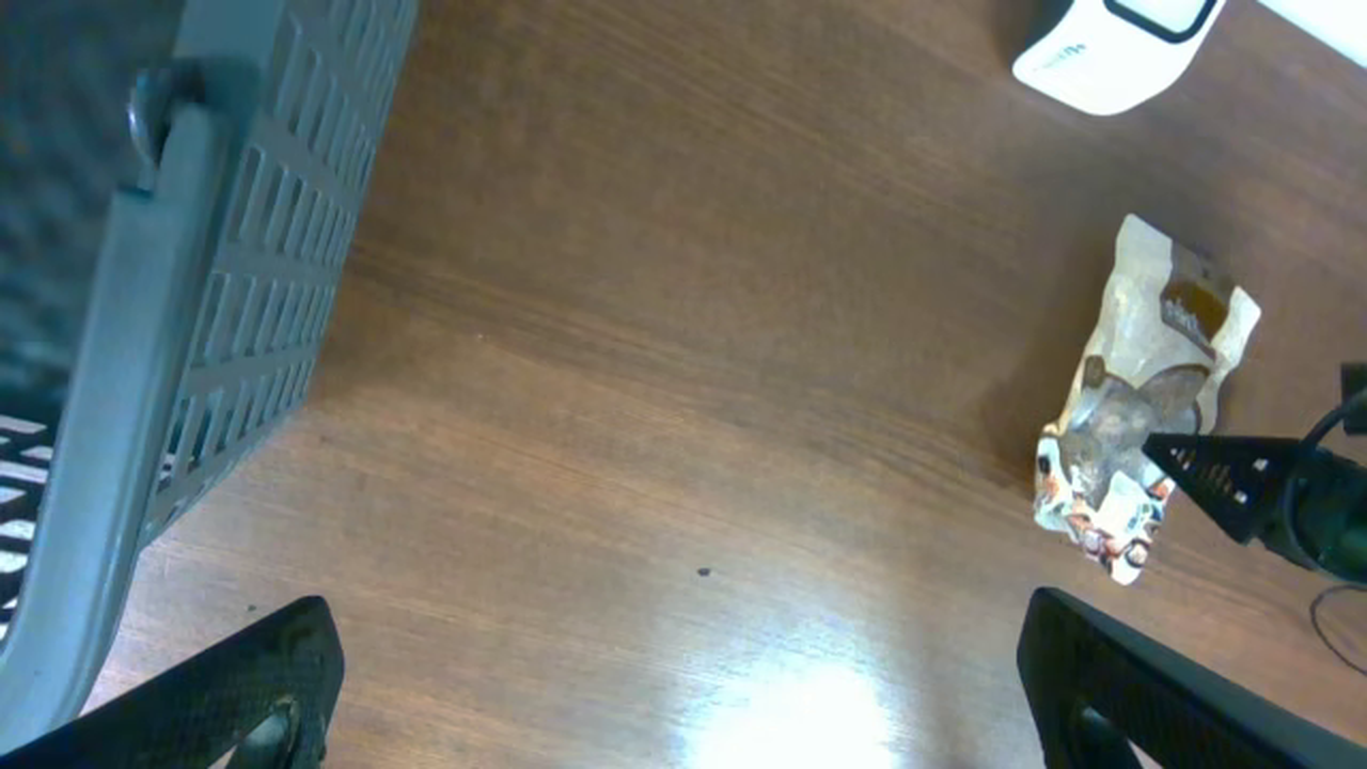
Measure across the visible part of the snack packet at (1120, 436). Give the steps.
Physical size ≈ 22.4 cm
Opposite edges: (1076, 543), (1198, 254)
Apparent size = √((1198 - 1076)² + (543 - 254)²) = 314 px
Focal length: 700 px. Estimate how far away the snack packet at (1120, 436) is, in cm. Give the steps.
Depth = focal length × physical size / apparent size = 700 × 22.4 / 314 = 49.9 cm
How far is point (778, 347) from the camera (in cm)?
45.0
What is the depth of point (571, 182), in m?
0.415
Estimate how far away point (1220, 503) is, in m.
0.417
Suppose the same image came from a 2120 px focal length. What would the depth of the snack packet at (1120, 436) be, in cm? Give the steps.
Depth = focal length × physical size / apparent size = 2120 × 22.4 / 314 = 151.2 cm
